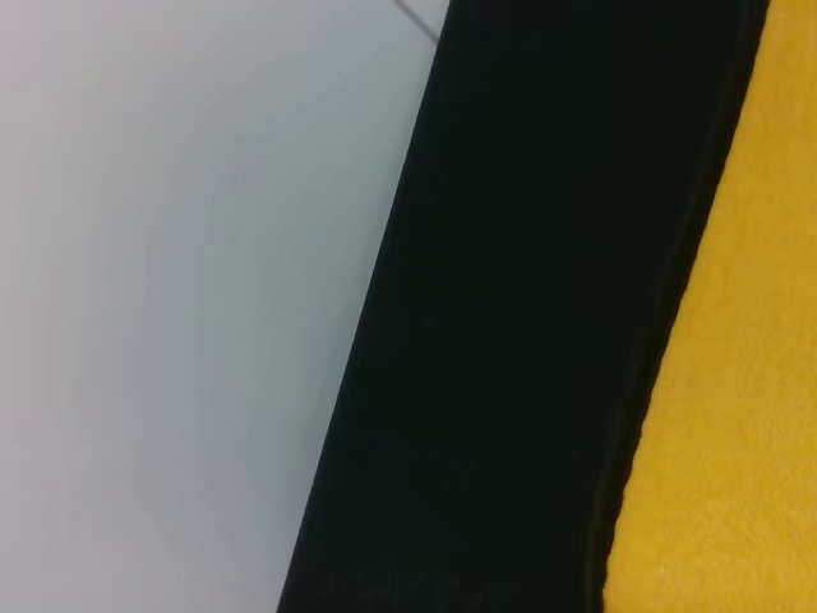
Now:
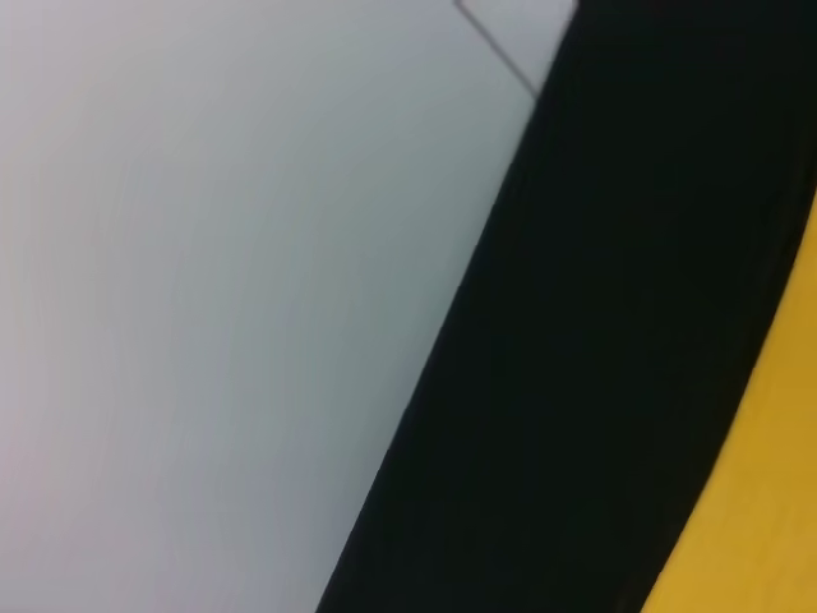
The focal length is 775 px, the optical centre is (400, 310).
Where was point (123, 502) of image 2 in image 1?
[48, 517]
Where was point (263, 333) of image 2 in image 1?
[175, 307]
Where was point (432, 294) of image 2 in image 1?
[353, 237]
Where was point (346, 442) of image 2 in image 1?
[287, 409]
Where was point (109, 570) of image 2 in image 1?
[46, 592]
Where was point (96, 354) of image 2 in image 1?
out of view
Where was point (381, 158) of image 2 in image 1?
[274, 96]
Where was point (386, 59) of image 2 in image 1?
out of view
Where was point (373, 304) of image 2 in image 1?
[292, 257]
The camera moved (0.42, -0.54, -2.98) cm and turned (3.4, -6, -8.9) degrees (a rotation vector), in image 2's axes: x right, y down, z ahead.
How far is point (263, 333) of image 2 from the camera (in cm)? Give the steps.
Same point in image 1: (175, 307)
Lens distortion: small
Corrected for the turn = (175, 307) rotated by (-3.4, 6, 8.9) degrees = (260, 325)
Parallax in y = 325 − 333 = -8 px, too small to triangulate
Depth ≈ 39.0 cm
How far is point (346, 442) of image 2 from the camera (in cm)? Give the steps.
Same point in image 1: (287, 409)
Lens distortion: small
Corrected for the turn = (287, 409) rotated by (-3.4, 6, 8.9) degrees = (351, 442)
Parallax in x = 351 − 346 = 5 px, too small to triangulate
Depth ≈ 41.1 cm
